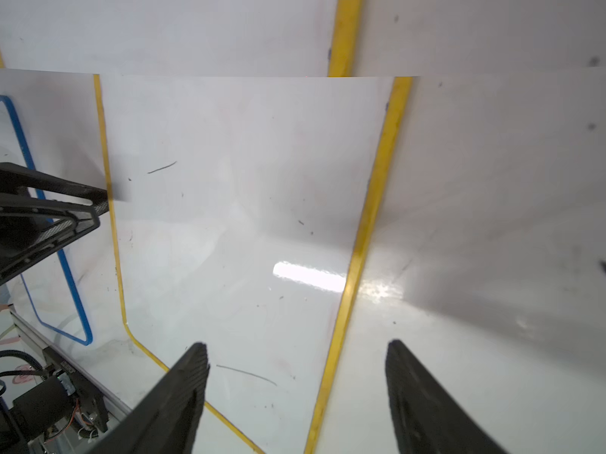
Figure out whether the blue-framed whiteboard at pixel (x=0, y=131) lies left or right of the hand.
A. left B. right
A. left
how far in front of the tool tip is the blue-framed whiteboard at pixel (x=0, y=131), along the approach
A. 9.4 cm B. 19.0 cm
B. 19.0 cm
